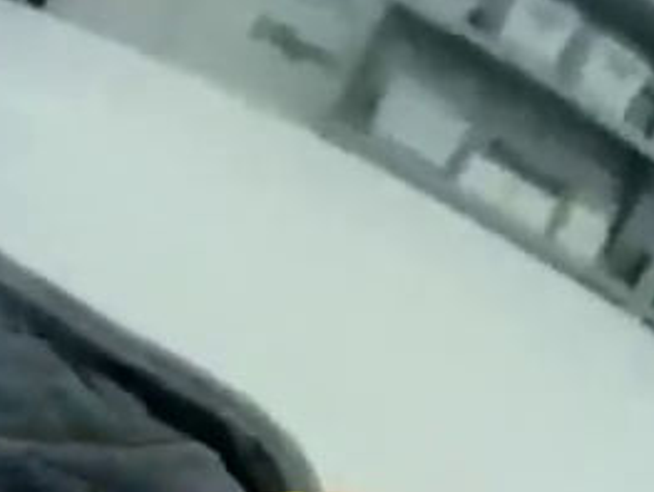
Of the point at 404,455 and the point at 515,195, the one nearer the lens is the point at 404,455.
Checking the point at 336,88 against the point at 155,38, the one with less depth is the point at 336,88.
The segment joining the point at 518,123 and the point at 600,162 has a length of 1.6 ft.
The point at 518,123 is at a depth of 7.9 ft.
